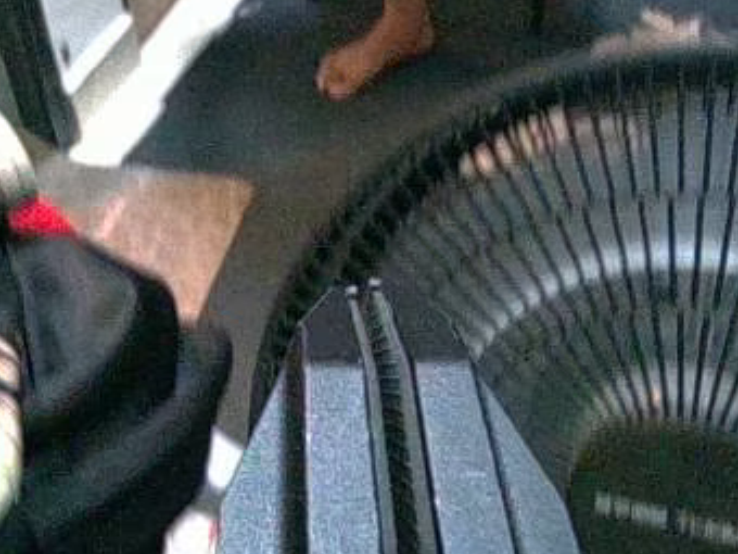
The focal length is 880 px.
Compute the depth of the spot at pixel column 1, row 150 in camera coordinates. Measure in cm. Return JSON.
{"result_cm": 29.3}

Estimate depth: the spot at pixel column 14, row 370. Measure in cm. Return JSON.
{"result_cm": 19.7}

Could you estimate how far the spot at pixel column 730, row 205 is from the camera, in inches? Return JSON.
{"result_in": 12.1}

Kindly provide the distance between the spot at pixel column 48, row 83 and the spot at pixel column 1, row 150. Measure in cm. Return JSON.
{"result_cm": 83.0}

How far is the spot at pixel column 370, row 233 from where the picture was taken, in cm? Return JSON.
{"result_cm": 32.0}

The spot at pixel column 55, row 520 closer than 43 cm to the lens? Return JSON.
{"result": true}

